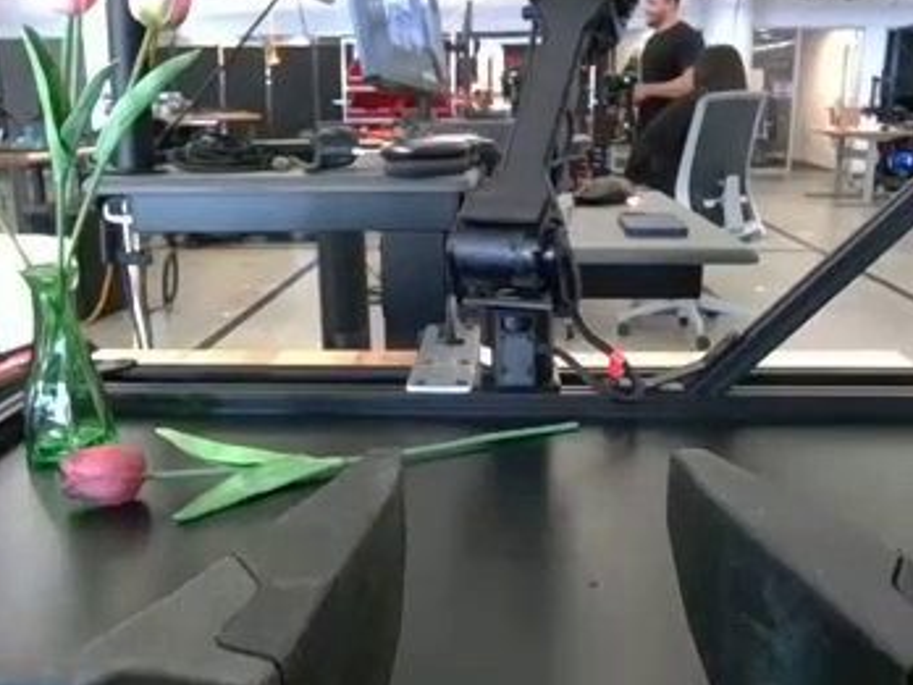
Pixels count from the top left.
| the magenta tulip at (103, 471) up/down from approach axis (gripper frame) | down 18.5 centimeters |
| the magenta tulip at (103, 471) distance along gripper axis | 33.6 centimeters |
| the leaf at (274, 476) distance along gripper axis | 35.7 centimeters |
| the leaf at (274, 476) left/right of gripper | left |
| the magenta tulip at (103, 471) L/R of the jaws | left |
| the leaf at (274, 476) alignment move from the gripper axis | left 12.6 centimeters, down 20.0 centimeters |
